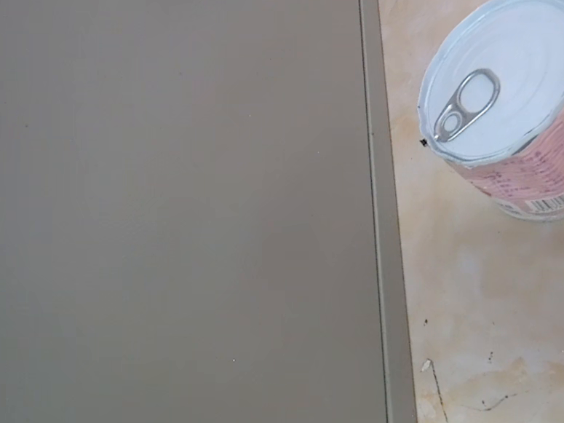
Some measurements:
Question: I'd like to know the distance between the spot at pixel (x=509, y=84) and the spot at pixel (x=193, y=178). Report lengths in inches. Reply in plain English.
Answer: approx 5 in

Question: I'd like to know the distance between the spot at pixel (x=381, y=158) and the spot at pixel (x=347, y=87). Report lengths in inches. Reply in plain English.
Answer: approx 2 in

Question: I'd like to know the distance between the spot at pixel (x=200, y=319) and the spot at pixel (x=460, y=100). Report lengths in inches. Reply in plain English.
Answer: approx 5 in

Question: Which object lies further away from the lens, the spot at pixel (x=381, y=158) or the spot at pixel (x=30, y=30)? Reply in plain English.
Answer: The spot at pixel (x=381, y=158) lies farther out.

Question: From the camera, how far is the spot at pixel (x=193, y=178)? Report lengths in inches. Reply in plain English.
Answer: It's roughly 8 in from the lens.

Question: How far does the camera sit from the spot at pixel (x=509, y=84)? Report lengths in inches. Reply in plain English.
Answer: The spot at pixel (x=509, y=84) sits about 7 in away.

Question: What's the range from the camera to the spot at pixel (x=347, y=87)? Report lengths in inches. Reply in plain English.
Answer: Somewhere near 12 in.

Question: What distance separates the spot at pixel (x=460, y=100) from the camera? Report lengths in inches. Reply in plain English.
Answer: 8 in.

